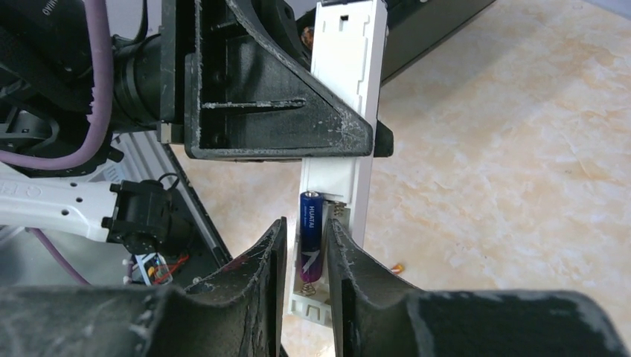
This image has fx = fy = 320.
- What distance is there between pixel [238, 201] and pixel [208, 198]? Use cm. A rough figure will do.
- Approximately 6 centimetres
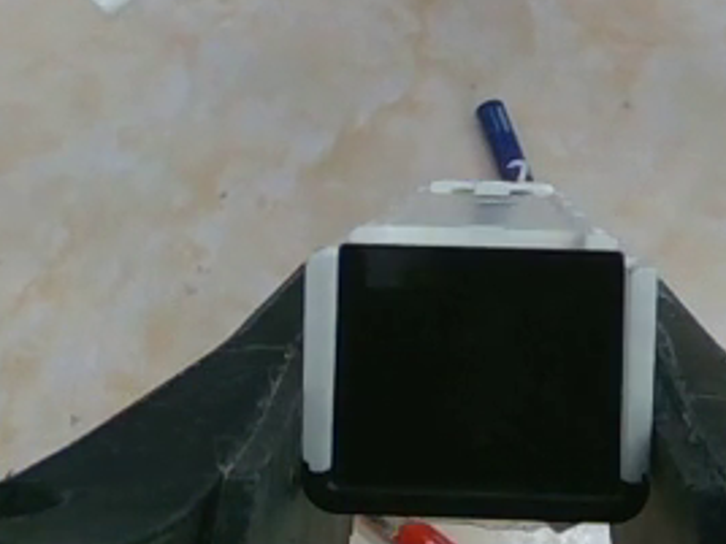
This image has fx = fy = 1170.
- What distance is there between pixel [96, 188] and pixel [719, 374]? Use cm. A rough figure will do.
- Approximately 31 centimetres
